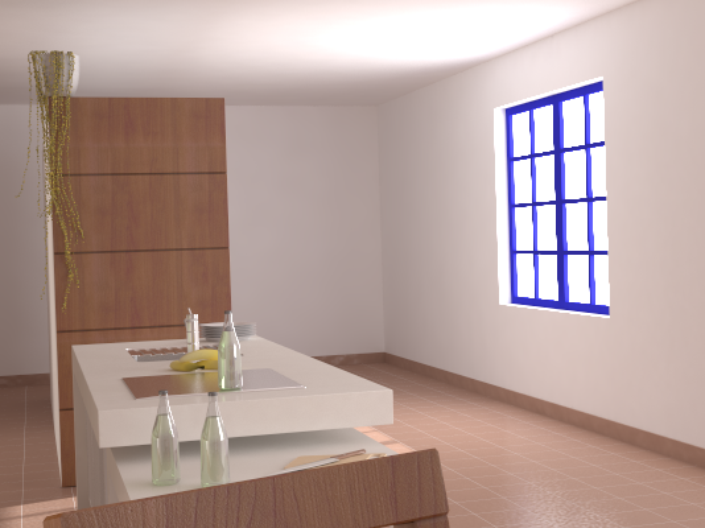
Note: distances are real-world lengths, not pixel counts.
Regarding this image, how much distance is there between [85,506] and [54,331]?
161cm

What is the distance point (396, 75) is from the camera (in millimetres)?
9241

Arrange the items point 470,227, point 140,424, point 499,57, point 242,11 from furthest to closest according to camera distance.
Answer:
point 470,227, point 499,57, point 242,11, point 140,424

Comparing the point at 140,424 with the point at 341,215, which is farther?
the point at 341,215

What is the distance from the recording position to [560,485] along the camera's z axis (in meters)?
5.67

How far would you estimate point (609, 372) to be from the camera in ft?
22.7

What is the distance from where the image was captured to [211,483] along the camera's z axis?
2830 millimetres

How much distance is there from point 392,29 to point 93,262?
237 cm

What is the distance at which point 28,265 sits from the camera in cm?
1057

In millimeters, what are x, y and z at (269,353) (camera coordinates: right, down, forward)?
(-319, 346, 4570)

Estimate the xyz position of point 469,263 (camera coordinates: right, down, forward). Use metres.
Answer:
(0.91, -0.01, 9.11)

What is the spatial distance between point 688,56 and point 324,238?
5.76 metres

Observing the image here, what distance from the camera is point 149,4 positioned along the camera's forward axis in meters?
6.22

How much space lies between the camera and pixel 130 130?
614cm

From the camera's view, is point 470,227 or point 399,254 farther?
point 399,254

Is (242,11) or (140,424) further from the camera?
(242,11)

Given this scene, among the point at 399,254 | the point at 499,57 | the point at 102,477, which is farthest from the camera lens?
the point at 399,254

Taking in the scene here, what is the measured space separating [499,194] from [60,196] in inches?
141

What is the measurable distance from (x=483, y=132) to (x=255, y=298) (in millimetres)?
3325

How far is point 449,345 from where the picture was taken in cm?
962

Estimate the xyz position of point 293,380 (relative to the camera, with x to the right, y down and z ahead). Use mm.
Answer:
(-180, 361, 3634)

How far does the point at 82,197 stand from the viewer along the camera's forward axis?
608 centimetres

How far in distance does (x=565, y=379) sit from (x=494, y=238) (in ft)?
4.81
